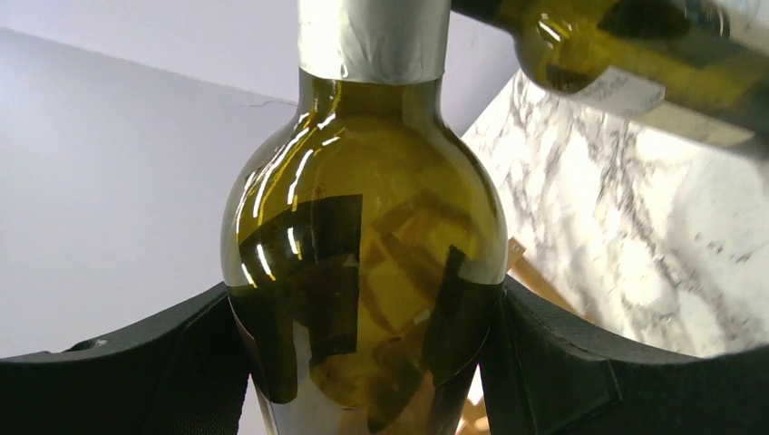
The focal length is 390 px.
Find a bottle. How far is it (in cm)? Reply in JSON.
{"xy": [364, 230], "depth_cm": 7.6}
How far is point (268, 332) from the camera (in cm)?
8.3
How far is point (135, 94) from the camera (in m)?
0.706
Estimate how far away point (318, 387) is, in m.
0.085
